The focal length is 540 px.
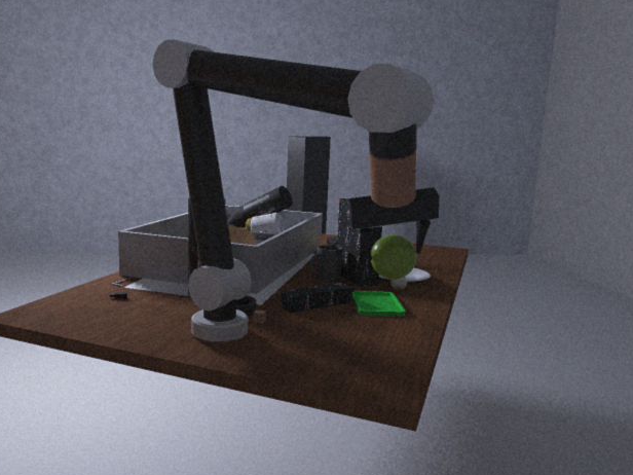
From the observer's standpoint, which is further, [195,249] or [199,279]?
[195,249]

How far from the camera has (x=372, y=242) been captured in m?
1.440

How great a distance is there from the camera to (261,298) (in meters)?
1.302

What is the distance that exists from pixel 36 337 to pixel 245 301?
440mm

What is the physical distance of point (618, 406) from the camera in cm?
242.2

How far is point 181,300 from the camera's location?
4.128ft

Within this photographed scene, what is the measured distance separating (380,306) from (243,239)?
45.5cm

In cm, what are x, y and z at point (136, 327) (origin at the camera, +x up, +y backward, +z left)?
(-18.2, -107.8, 36.5)

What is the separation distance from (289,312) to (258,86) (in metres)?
0.549

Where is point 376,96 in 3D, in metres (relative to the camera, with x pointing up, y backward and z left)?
(0.178, -0.691, -0.075)

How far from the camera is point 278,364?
94.7cm

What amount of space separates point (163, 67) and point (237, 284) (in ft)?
1.399

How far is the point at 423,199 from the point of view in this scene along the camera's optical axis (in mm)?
805

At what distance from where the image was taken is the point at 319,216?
184.4cm

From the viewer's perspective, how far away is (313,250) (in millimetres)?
1821

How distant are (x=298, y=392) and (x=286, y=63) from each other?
0.514 meters

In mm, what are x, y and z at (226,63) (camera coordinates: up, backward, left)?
(290, -898, 150)

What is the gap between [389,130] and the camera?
0.694 metres

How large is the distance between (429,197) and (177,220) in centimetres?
107.3
